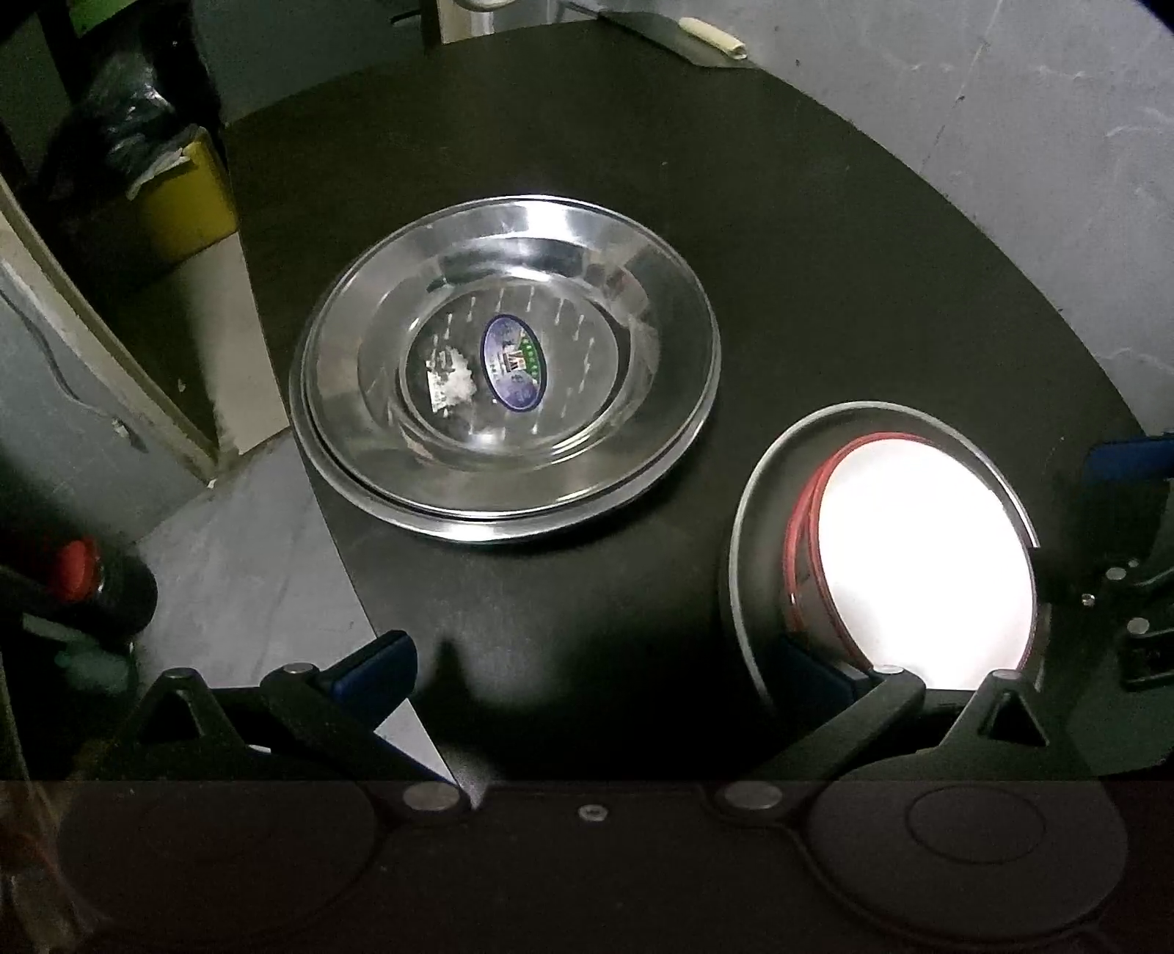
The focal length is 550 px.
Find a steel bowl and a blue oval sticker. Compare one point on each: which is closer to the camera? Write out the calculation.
Steel bowl: pixel (742, 528), depth ~ 14.5 cm
Blue oval sticker: pixel (513, 362), depth ~ 21.4 cm
Depths: 14.5 < 21.4
Closer: steel bowl
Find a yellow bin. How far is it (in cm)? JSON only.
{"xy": [188, 196], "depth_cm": 105.7}
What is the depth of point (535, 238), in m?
0.223
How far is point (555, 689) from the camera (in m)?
0.177
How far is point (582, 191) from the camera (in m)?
0.276
